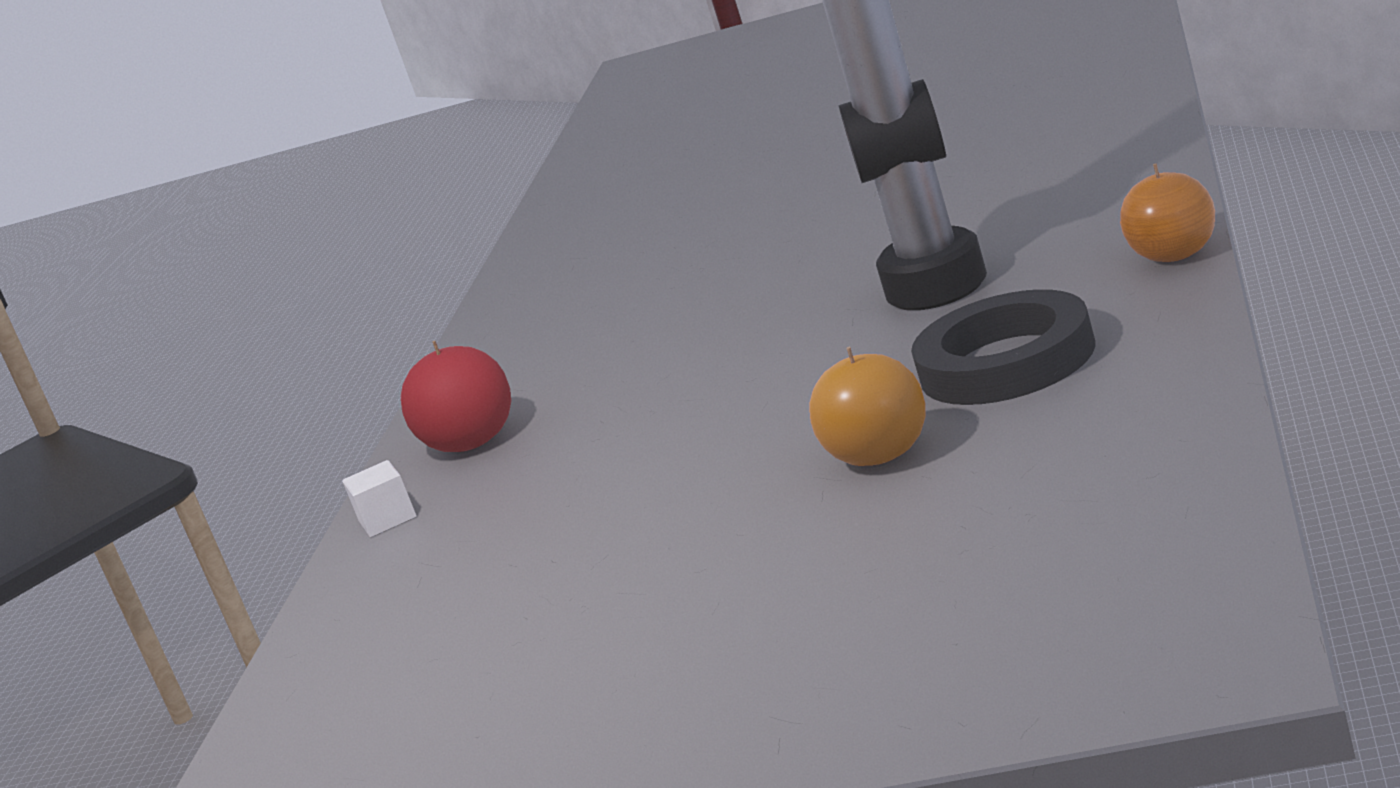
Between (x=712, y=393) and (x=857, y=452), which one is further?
(x=712, y=393)

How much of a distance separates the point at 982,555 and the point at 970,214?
544mm

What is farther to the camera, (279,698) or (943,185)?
(943,185)

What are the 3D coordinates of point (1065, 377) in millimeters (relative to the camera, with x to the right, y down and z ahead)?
(229, -10, 1381)

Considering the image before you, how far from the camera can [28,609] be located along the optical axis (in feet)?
11.88

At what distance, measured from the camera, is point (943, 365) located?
139.5cm

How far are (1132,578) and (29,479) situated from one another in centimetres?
193.9

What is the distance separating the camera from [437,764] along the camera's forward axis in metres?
1.18

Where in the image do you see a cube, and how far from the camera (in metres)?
(379, 498), 1.481 metres

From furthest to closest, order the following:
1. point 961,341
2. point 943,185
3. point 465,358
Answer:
point 943,185 → point 465,358 → point 961,341

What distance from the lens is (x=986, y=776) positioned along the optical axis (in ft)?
3.36

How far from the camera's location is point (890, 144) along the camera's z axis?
1.51 metres

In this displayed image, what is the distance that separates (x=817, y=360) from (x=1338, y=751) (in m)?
0.60

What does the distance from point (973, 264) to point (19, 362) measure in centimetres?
169.7

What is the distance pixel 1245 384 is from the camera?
4.258 feet

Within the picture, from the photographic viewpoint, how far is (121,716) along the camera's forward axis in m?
3.15

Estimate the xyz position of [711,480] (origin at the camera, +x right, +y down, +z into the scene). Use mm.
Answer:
(7, 55, 1404)

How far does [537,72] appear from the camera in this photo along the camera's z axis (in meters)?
5.62
